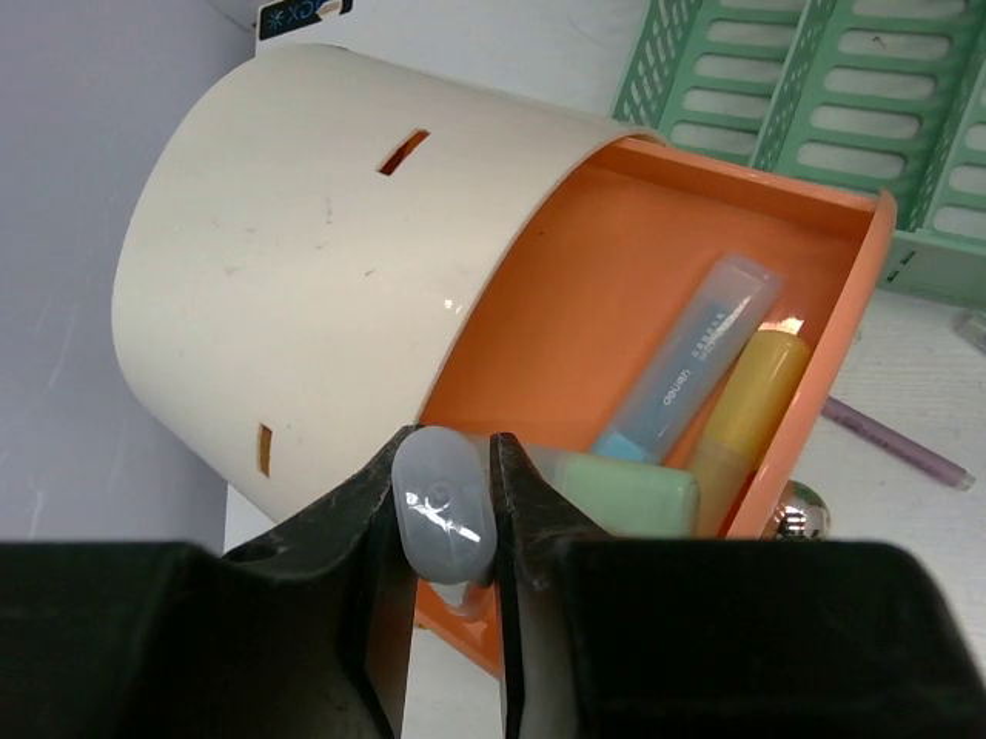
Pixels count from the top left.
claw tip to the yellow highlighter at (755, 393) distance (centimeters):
9.7
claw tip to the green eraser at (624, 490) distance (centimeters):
6.0
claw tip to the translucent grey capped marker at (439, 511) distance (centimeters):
4.9
